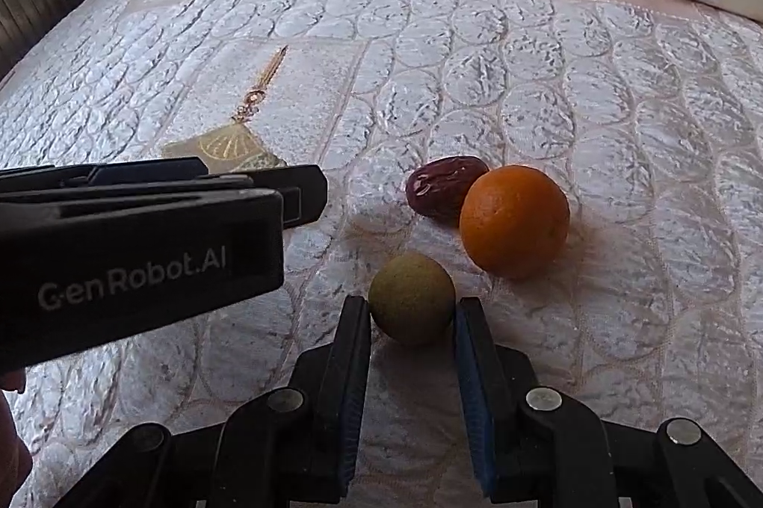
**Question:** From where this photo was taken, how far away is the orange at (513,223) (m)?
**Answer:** 0.116 meters

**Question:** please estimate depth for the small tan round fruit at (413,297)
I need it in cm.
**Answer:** 11.5 centimeters

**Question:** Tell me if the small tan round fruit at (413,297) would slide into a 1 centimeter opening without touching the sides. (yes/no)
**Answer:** no

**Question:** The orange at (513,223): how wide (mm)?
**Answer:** 30 millimeters

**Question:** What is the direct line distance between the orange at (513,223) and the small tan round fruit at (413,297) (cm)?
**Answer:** 3.2 centimeters

